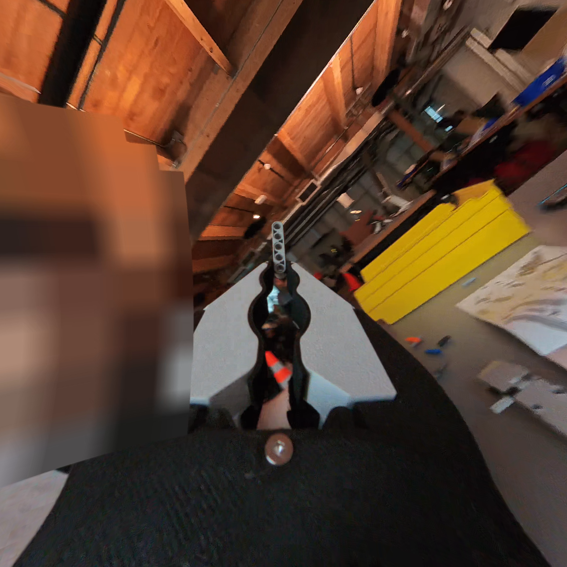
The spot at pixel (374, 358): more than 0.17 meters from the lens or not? nope
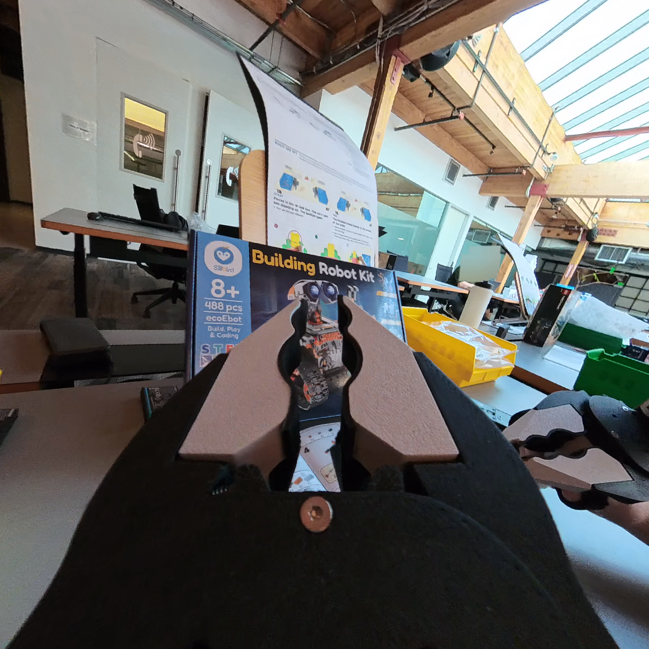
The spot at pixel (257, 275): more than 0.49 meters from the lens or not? nope
